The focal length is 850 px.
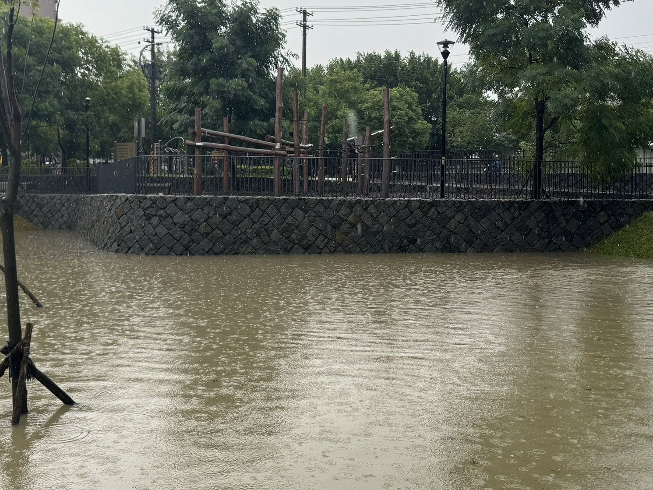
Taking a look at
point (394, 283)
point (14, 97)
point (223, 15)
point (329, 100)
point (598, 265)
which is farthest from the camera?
point (329, 100)

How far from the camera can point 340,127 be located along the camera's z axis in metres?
54.3

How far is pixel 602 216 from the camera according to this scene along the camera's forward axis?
24.5m

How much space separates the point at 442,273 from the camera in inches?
681

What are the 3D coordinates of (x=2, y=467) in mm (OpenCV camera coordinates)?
(-1980, 1358, 5242)

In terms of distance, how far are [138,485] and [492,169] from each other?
21474 mm

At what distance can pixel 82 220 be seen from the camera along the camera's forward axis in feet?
91.2

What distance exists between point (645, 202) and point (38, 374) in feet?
71.5

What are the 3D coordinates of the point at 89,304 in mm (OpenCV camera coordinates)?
(-3452, 869, 12383)

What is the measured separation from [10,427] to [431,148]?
51.1 m

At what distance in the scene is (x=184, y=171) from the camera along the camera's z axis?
22.8 metres

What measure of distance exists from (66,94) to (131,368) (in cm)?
3464

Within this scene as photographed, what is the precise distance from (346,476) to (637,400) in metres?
3.03

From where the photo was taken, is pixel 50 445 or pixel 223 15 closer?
pixel 50 445

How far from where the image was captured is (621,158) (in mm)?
24344

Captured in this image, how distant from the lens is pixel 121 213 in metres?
21.2

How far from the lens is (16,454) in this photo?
550cm

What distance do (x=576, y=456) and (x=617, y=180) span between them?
21129mm

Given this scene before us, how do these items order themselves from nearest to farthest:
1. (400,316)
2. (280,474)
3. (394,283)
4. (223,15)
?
(280,474), (400,316), (394,283), (223,15)

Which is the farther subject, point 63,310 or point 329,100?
point 329,100

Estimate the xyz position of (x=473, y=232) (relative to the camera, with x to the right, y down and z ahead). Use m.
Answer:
(4.01, -0.35, 23.16)

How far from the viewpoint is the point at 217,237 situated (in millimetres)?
21044

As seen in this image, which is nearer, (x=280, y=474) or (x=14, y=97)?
(x=280, y=474)
